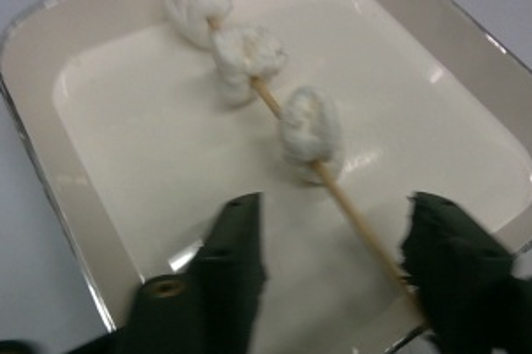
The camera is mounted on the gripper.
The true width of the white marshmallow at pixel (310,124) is 0.7 inches.
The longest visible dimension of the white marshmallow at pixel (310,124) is 1.1 inches.
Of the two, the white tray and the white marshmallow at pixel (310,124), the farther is the white tray.
